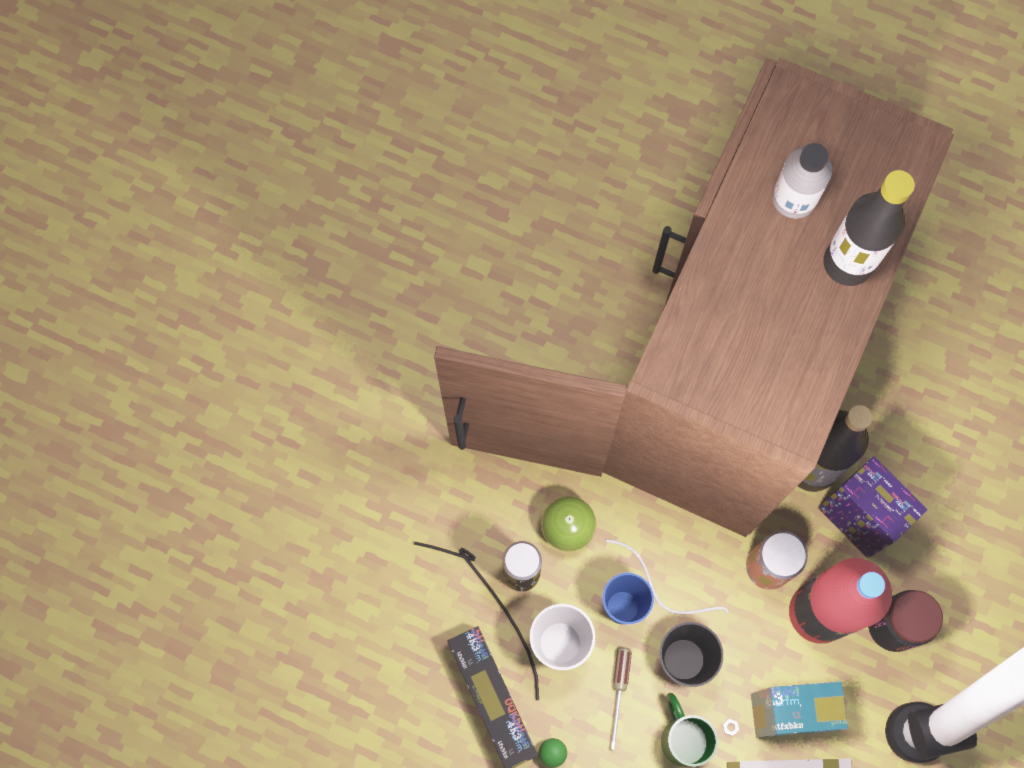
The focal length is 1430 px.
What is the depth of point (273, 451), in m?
2.103
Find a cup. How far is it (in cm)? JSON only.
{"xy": [628, 598], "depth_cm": 204.1}
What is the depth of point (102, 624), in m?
2.037
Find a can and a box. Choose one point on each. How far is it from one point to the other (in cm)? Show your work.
Can: at (776, 560), depth ~ 193.7 cm
Box: at (492, 698), depth ~ 196.9 cm
Gap in the image plane ~ 43.0 cm
Depth gap = 196.9 - 193.7 = 3.2 cm
Straight-line distance = sqrt(gap in the image plane**2 + depth gap**2) = sqrt(43.0**2 + 3.2**2) = 43.1 cm
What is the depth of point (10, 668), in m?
2.021
